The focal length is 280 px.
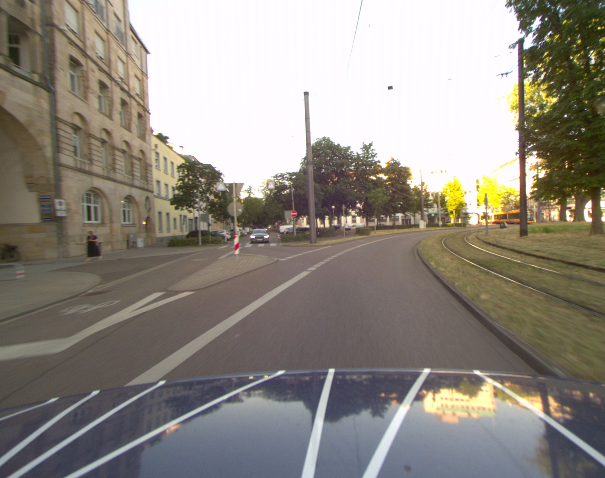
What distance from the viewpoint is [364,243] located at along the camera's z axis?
2139 centimetres

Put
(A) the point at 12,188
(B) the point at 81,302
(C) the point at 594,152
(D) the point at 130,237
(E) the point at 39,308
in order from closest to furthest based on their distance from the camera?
1. (E) the point at 39,308
2. (B) the point at 81,302
3. (C) the point at 594,152
4. (A) the point at 12,188
5. (D) the point at 130,237

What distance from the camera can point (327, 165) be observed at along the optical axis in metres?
35.9

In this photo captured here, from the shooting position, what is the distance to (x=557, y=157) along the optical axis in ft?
41.0

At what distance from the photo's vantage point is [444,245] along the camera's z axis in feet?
55.5

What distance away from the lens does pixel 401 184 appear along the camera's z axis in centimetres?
4506

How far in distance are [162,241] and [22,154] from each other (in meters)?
17.2

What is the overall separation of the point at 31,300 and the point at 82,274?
4898mm

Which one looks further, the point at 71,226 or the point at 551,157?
the point at 71,226

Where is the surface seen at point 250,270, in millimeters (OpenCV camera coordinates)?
(-1762, 1088, 10253)

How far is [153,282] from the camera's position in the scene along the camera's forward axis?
9.68 metres

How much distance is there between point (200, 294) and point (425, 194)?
48.3m

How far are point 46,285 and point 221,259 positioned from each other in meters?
6.37

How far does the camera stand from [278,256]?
1439cm

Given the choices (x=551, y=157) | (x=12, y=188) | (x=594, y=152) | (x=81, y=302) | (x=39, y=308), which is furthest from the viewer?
(x=12, y=188)

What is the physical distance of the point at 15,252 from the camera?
681 inches

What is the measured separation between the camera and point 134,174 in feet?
87.1

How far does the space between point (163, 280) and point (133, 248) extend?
1964 centimetres

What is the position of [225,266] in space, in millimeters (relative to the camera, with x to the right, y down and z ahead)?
(-2943, 1081, 11664)

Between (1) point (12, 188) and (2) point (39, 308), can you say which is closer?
(2) point (39, 308)

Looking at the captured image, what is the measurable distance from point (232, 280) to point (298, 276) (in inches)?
77.0

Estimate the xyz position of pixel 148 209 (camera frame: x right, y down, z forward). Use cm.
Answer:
(-1503, -295, 2990)
